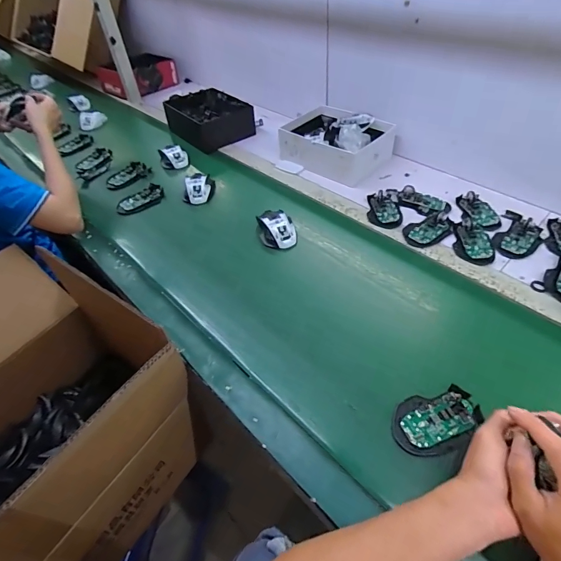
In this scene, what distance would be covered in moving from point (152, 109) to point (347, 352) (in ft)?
4.057

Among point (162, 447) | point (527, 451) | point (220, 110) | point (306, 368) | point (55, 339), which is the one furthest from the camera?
point (220, 110)

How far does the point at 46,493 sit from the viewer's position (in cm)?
43.6

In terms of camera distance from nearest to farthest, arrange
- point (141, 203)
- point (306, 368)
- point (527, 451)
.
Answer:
1. point (527, 451)
2. point (306, 368)
3. point (141, 203)

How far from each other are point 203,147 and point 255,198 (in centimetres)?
21.9

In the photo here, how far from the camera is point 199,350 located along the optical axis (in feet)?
1.907

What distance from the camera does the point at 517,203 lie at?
798mm

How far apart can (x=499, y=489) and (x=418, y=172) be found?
728 mm

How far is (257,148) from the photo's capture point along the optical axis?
41.83 inches

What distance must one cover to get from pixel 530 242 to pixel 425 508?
22.25 inches

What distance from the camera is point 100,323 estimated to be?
847 mm

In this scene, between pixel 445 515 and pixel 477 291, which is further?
pixel 477 291

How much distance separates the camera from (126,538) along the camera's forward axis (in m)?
0.643

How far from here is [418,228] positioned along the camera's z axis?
745 mm

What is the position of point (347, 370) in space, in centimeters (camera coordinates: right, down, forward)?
(10.5, 13.9, 57.5)

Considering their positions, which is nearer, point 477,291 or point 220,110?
point 477,291

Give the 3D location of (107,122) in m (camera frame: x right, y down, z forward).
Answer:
(-0.574, -0.526, 1.225)

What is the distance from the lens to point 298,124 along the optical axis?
0.990m

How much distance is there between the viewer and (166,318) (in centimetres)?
61.9

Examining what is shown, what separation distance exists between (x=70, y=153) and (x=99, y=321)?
554mm

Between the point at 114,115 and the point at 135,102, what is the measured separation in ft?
0.375

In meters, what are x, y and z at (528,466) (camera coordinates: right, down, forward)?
(0.224, 0.167, 0.332)

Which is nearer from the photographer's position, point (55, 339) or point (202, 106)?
point (55, 339)
